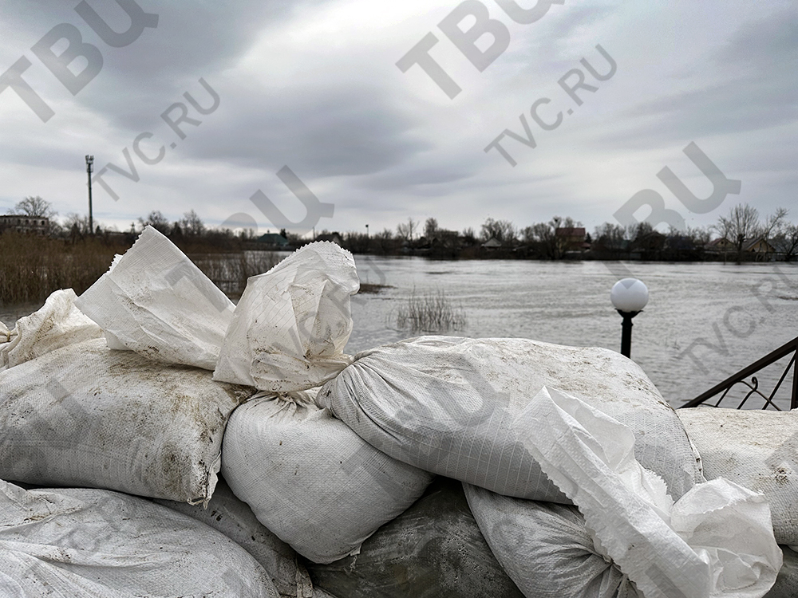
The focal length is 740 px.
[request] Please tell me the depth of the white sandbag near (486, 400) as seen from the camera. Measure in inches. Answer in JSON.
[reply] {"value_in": 46.8}
